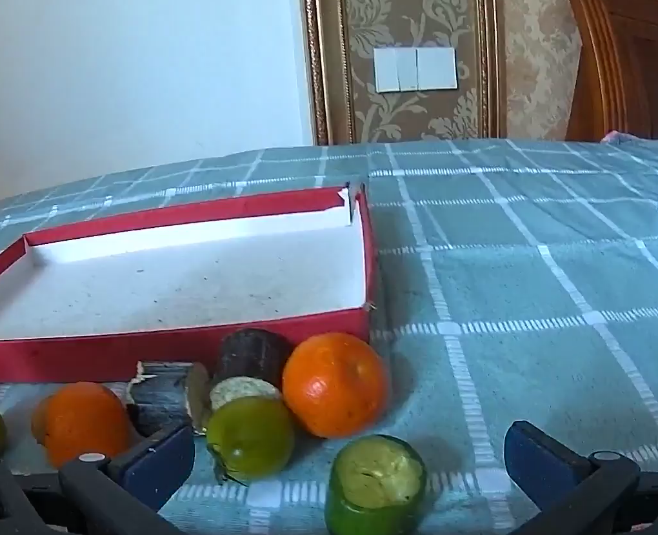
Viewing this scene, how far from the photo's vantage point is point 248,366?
0.637ft

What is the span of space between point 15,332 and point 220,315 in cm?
16.0

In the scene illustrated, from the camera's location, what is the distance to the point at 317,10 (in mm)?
790

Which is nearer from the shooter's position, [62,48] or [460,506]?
[460,506]

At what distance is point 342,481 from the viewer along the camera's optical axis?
0.453 feet

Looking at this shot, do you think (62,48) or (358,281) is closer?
(358,281)

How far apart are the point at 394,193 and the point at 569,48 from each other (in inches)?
34.16

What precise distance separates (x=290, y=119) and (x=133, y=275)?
677 millimetres

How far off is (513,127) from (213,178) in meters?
0.757

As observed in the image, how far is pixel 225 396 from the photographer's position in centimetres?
19.0

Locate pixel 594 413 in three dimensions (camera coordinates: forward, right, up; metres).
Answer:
(0.185, 0.119, -0.063)

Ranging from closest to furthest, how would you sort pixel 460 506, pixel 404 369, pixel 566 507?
1. pixel 566 507
2. pixel 460 506
3. pixel 404 369

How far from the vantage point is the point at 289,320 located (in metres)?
0.217

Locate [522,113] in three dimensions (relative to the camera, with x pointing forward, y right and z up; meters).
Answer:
(1.027, 0.447, 0.368)

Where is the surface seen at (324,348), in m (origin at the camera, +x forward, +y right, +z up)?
(0.185, -0.002, -0.031)

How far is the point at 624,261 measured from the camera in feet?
1.010

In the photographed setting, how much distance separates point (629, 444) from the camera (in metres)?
0.165

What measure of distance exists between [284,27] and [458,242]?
71.6cm

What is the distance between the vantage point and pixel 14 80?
77.6 cm

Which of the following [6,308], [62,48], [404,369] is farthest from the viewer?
[62,48]

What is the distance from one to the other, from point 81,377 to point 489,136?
94.5cm

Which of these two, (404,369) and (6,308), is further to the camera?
(6,308)

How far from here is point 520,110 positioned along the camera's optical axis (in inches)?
40.28
